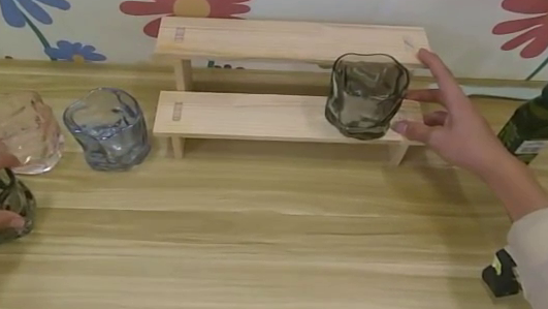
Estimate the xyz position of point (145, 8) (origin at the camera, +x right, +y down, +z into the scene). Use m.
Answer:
(-0.147, -0.184, 0.574)

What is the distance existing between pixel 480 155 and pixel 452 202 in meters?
0.101

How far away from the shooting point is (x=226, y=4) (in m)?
0.576

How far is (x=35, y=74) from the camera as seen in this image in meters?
0.666

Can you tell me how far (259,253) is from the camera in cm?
50.3

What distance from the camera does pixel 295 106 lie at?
0.566m

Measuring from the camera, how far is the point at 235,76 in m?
0.667

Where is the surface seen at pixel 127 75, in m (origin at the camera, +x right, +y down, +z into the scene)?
(-0.194, -0.116, 0.666)

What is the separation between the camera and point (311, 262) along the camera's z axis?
1.641ft

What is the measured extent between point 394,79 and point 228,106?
0.182m

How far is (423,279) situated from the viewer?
1.645 feet

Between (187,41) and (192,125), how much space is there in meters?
0.099

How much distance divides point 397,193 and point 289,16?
0.260 m

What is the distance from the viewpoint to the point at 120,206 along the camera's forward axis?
533 millimetres

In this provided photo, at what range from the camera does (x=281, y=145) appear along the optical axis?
0.589 meters

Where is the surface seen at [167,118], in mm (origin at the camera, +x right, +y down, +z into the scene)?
(-116, -44, 548)
